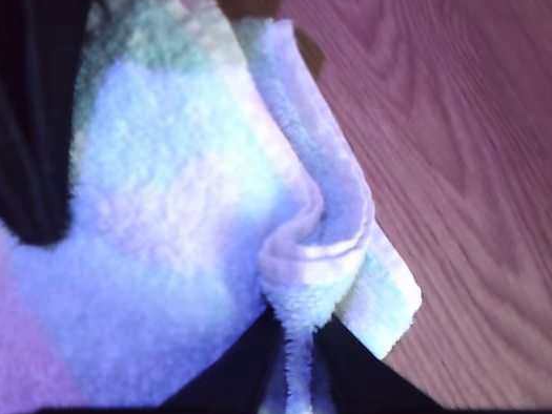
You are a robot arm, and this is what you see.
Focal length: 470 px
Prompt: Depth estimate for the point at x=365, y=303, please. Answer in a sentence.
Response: It's roughly 14.2 centimeters from the lens.

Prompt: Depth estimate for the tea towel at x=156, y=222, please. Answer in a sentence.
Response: It's roughly 12.9 centimeters from the lens.

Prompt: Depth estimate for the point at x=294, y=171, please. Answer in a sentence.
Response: It's roughly 14.3 centimeters from the lens.

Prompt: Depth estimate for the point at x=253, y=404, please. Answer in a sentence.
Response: It's roughly 7.9 centimeters from the lens.

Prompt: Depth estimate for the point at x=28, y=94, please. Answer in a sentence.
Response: It's roughly 10.6 centimeters from the lens.

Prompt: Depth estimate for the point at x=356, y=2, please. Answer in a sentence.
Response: It's roughly 21.7 centimeters from the lens.

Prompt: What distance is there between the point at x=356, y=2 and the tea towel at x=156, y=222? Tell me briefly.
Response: Around 14.8 centimeters.

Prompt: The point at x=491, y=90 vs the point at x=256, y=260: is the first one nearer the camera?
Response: No

